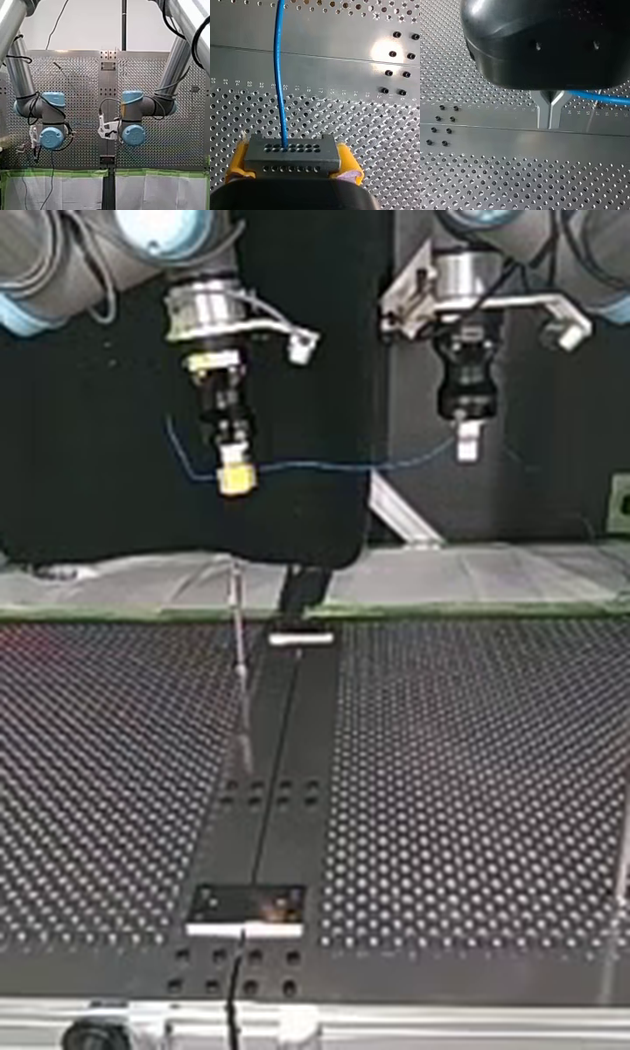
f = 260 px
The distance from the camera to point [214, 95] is 43.5 cm.
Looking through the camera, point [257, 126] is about 45.3 cm away.
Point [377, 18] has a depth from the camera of 42.5 cm.
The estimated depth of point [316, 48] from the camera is 42.7 cm.
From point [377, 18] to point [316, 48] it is 10.3 cm.
